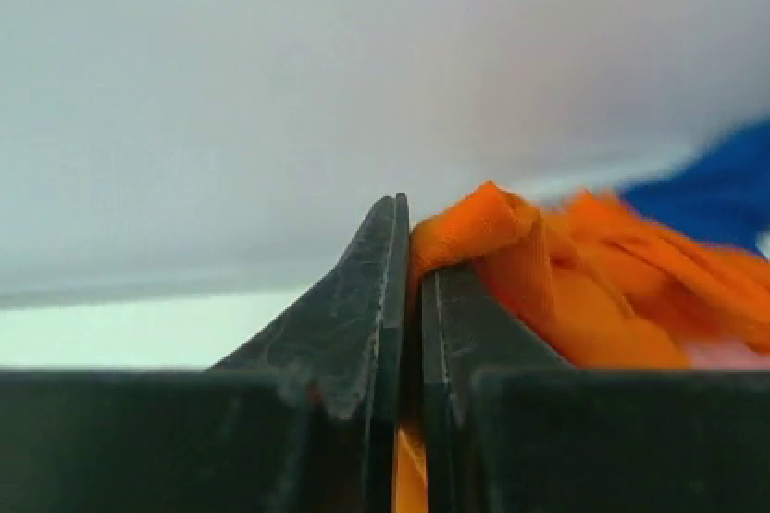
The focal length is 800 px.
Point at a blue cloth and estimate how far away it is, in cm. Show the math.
Position in the image: (735, 182)
Endpoints: (712, 144), (759, 238)
Size in pixels = sqrt((759 - 712)^2 + (238 - 144)^2) = 105 px
Actual size: about 7.5 cm
Depth = focal length * actual size / size in pixels = 800 * 7.5 / 105 = 57.1 cm
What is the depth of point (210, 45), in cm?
52.3
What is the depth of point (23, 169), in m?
0.613
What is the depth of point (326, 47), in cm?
52.7
